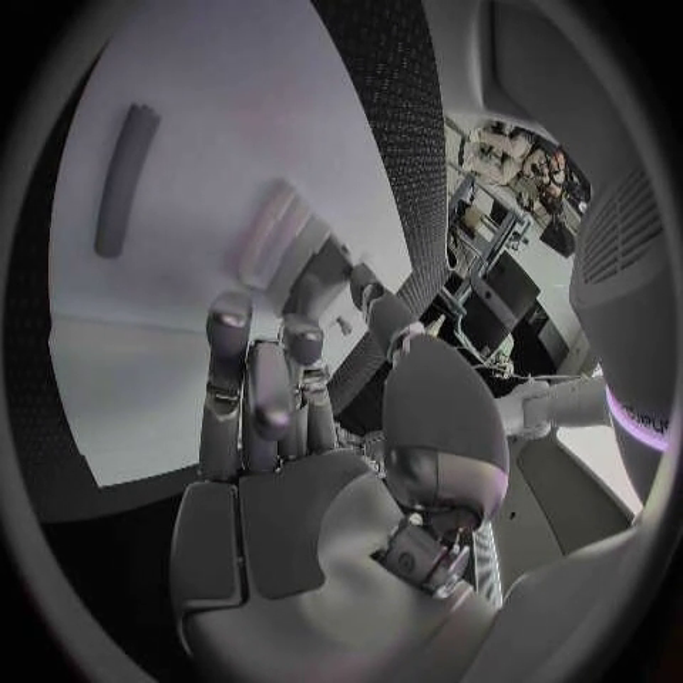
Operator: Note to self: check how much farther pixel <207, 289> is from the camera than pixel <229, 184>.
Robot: About 0.03 m further away.
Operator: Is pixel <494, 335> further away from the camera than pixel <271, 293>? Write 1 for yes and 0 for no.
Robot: 1
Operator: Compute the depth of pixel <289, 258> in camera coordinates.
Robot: Approximately 0.14 m.
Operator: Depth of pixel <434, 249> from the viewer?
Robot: Looks like 0.36 m.
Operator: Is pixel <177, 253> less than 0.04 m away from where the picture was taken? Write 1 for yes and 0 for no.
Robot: 0
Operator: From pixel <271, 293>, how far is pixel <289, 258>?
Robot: Roughly 0.03 m.
